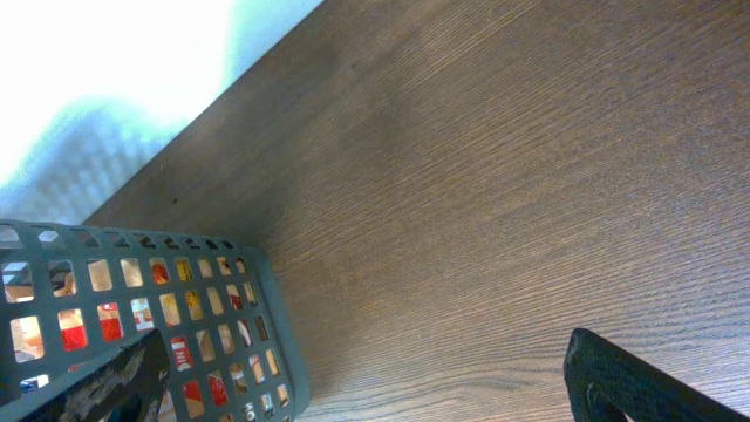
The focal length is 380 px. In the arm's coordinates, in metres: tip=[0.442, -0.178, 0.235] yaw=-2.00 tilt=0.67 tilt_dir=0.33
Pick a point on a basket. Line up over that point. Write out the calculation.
Basket: pixel (278, 344)
Going straight down, the gripper lands at: (519, 263)
Gap right in the image ≈ -0.238 m
Gap up in the image ≈ -0.096 m
Image right, in the arm's axes = (cos(yaw), sin(yaw)) = (cos(-2.00), sin(-2.00)) = (-0.416, -0.909)
Image up, in the arm's axes = (-sin(yaw), cos(yaw)) = (0.909, -0.416)
Move = gap right × image right + gap up × image up = -0.238 × (-0.416, -0.909) + (-0.096) × (0.909, -0.416) = (0.012, 0.256) m
New position = tip + move = (0.442, -0.178) + (0.012, 0.256) = (0.454, 0.078) m
Length of the move = √(0.012² + 0.256²) = 0.256 m
Already lined up (within 0.02 m)? 0.256 ≥ 0.02, so no
